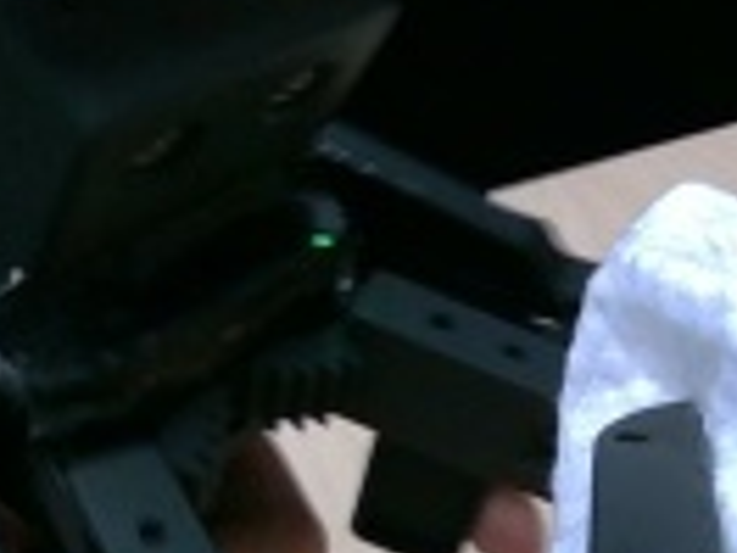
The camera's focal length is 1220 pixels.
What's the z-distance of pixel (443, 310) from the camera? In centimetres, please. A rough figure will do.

17

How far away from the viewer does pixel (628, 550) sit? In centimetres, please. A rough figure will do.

8

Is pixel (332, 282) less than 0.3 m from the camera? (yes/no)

yes

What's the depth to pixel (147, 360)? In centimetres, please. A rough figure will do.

15

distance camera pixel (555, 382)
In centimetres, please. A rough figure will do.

16

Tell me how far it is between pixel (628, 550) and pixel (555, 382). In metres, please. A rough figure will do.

0.09

